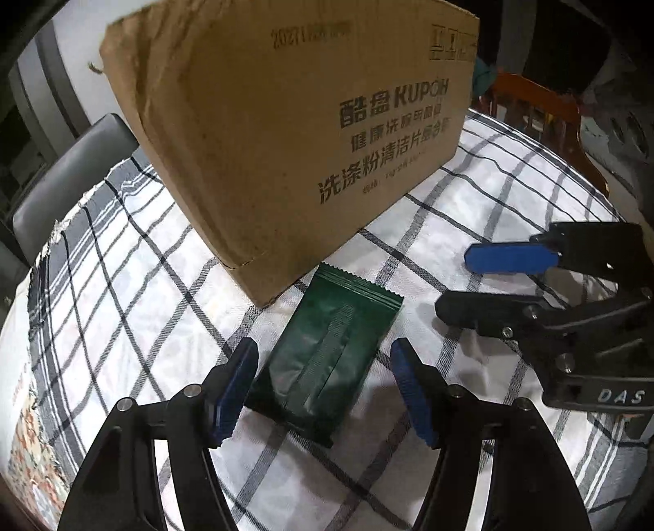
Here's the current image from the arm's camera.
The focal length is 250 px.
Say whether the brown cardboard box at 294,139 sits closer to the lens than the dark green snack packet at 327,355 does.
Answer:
yes
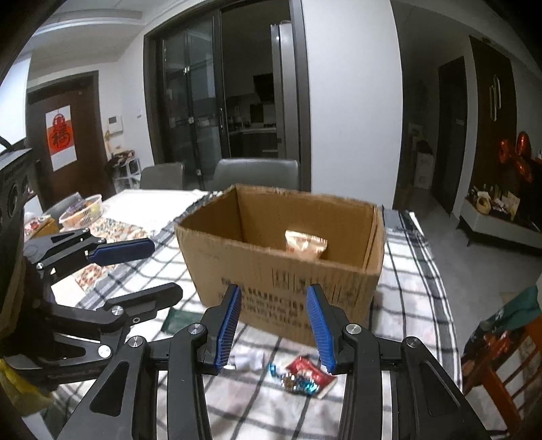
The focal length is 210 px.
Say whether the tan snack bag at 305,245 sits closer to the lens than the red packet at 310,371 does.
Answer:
no
